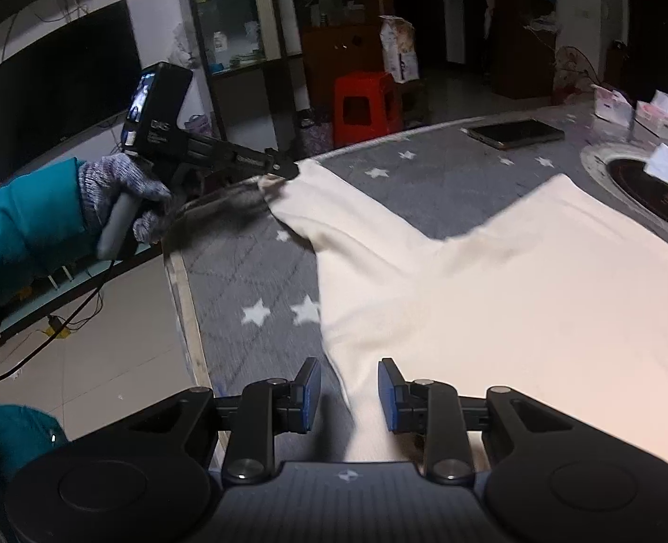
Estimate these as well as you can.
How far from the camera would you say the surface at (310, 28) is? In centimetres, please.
I'd say 176.8 centimetres.

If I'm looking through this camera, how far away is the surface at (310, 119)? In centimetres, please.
Looks like 187.6 centimetres.

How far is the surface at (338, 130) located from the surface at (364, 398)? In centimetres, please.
Somewhere around 202.7 centimetres.

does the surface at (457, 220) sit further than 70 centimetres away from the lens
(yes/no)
No

